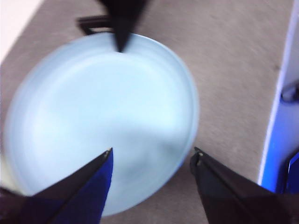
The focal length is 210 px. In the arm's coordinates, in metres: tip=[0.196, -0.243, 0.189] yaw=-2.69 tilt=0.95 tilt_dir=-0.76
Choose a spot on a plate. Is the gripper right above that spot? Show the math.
Plate: pixel (103, 117)
Spot straight below the gripper: (214, 193)
Offset right in the picture ≈ -0.090 m
Offset up in the picture ≈ 0.073 m
Picture right, in the arm's axes = (cos(yaw), sin(yaw)) = (cos(-2.69), sin(-2.69)) = (-0.900, -0.436)
Picture up, in the arm's axes = (-sin(yaw), cos(yaw)) = (0.436, -0.900)
Move = offset right * picture right + offset up * picture up = -0.090 * (-0.900, -0.436) + 0.073 * (0.436, -0.900) = (0.113, -0.026) m
Goal = tip + move = (0.196, -0.243) + (0.113, -0.026) = (0.309, -0.269) m
Distance to move = sqrt(0.113^2 + (-0.026)^2) = 0.116 m
Lined up (within 0.02 m)? 0.116 >= 0.02, so no
